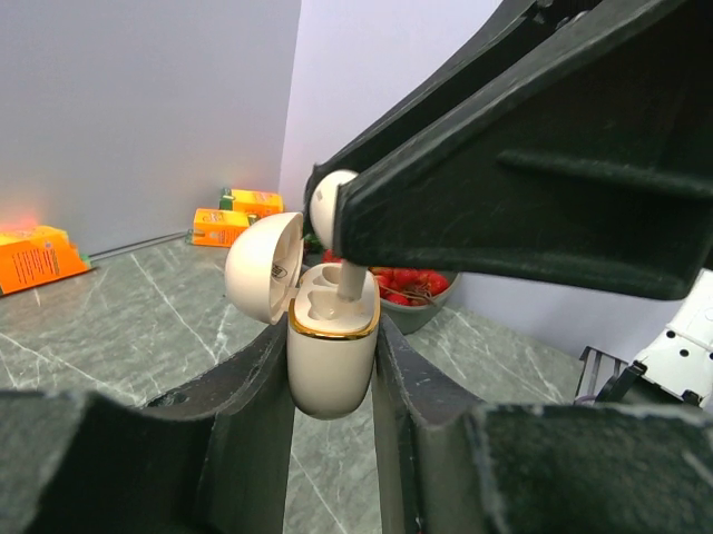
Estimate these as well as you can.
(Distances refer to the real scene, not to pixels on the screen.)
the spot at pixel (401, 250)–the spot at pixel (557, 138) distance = 3.7 centimeters
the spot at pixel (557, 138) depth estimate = 8.3 centimeters
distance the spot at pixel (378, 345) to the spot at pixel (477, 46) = 7.9 centimeters
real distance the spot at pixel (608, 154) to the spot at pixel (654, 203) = 1.7 centimeters
